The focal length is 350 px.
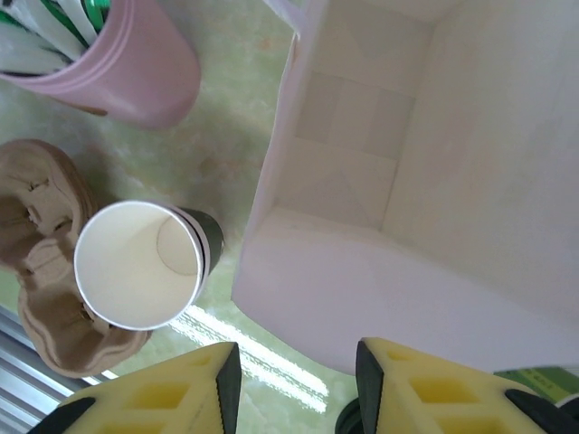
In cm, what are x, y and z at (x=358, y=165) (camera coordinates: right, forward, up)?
(6.5, 34.4, 5.0)

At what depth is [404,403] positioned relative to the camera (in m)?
0.060

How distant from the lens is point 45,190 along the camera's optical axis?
0.341m

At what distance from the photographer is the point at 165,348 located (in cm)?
36.9

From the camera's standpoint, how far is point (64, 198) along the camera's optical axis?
11.88 inches

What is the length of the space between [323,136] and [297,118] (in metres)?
0.030

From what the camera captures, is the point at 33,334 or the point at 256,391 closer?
the point at 33,334

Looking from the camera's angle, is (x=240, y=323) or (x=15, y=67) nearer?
(x=15, y=67)

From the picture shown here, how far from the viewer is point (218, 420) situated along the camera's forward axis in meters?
0.072

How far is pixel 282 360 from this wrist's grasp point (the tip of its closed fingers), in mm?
294

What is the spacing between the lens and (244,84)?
0.347 meters

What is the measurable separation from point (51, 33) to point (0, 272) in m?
0.320

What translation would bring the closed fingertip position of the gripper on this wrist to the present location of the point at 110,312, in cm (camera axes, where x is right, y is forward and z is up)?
(-12.9, 15.2, -3.0)

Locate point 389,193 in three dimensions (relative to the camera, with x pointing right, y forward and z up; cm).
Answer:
(9.4, 34.0, 2.4)

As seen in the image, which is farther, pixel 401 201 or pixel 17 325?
pixel 17 325

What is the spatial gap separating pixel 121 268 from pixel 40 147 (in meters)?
0.128

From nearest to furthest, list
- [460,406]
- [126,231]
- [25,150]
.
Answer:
[460,406]
[126,231]
[25,150]

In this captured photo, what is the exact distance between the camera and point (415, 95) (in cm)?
33.5

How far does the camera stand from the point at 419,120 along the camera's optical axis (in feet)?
1.041

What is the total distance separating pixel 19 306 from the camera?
1.009 ft

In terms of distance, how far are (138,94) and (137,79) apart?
0.062 feet

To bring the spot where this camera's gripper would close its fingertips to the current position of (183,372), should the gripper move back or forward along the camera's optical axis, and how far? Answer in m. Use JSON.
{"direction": "back", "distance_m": 0.020}

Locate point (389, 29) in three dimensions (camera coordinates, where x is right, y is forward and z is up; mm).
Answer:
(93, 332, 179)

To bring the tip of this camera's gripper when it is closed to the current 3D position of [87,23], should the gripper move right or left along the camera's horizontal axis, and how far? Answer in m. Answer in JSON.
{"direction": "left", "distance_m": 0.109}

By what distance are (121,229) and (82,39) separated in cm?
13.2

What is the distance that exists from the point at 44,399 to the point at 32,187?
0.228 meters

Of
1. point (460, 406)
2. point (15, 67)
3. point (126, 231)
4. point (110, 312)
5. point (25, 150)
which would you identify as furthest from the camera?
point (25, 150)
